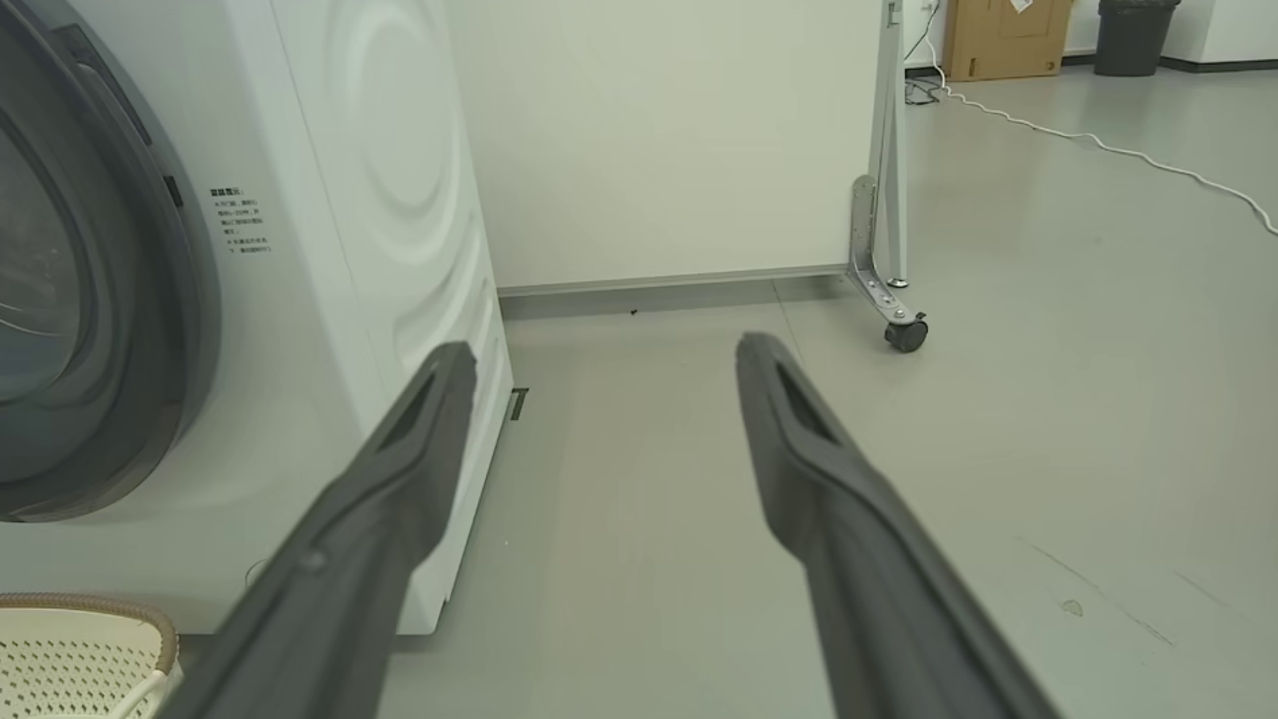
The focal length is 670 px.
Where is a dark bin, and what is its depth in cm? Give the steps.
Position in the image: (1134, 12)
Edges: (1100, 32), (1165, 37)
Apparent size = sqrt((1165 - 1100)^2 + (37 - 32)^2) = 65 px
Physical size: about 23.8 cm
Depth = focal length * physical size / apparent size = 670 * 23.8 / 65 = 245.3 cm
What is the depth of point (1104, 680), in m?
0.532
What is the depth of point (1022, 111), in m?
2.194
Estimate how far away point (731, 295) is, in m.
1.206
